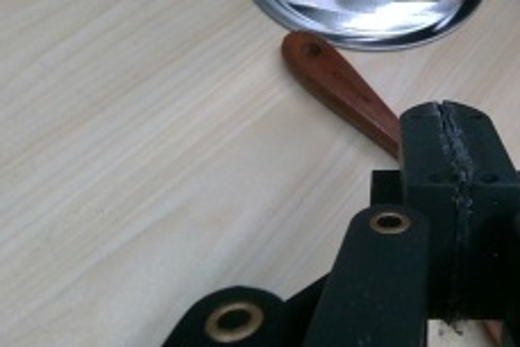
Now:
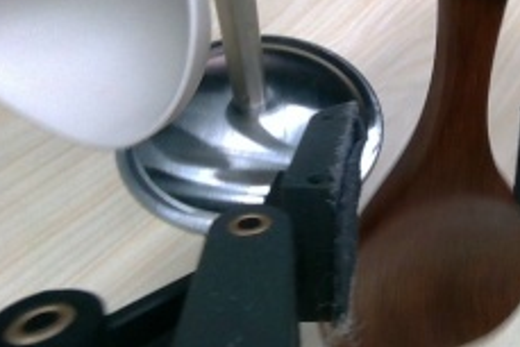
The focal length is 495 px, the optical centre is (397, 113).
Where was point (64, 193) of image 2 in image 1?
[201, 10]
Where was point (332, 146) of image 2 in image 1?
on the gripper
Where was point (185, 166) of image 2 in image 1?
out of view
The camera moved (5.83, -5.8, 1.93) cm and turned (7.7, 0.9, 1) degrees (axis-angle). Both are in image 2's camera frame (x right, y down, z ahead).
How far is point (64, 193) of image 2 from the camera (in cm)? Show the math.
In image 1: (201, 10)
Lens distortion: small
With the camera's turn undone = (201, 10) rotated by (-7.7, -0.9, -1) degrees = (194, 81)
Disparity in x = 194 − 64 = 130 px
Pixels from centre = 194 − 397 = -203 px
Depth = (focal length × move right − pixels from centre × move ahead) ÷ disparity = (495 × 5.83 − (-203) × 1.93) ÷ 130 = (2885.85 − (-391.79)) ÷ 130 = 3277.64 ÷ 130 = 25.2 cm
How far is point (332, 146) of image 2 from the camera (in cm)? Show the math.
In image 1: it moves with the camera, so can't triangulate
Depth ≈ 8.8 cm
